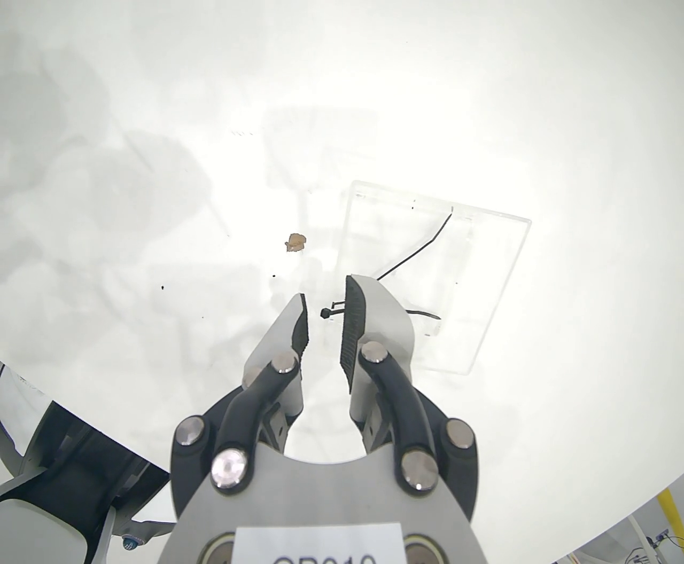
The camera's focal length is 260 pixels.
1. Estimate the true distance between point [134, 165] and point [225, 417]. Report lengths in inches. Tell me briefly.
The Euclidean distance from point [134, 165] to point [225, 417] measures 6.6 inches.
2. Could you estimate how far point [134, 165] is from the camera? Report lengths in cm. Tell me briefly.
The z-distance from the camera to point [134, 165] is 15.6 centimeters.
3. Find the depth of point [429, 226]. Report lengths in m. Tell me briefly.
Point [429, 226] lies at roughly 0.175 meters from the camera.
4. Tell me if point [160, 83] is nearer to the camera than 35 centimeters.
yes
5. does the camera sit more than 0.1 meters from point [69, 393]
yes
